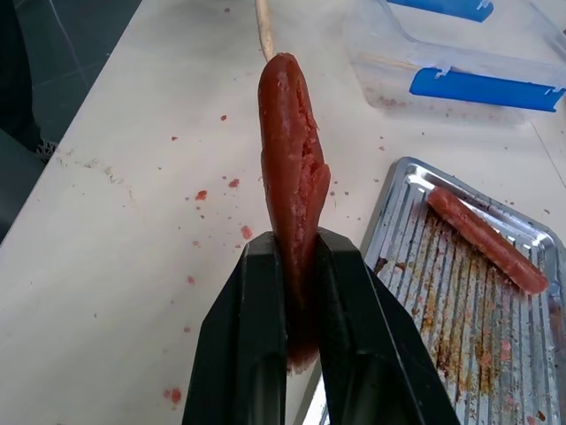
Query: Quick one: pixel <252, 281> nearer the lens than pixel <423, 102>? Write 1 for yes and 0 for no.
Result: 1
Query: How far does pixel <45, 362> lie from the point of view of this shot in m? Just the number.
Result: 0.146
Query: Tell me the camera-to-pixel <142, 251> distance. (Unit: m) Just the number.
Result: 0.183
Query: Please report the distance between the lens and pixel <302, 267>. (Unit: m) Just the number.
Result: 0.080
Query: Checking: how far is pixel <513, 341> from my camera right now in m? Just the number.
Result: 0.208
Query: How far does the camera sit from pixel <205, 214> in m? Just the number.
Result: 0.204
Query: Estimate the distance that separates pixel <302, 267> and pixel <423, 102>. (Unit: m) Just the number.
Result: 0.300
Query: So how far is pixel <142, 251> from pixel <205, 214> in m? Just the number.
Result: 0.041
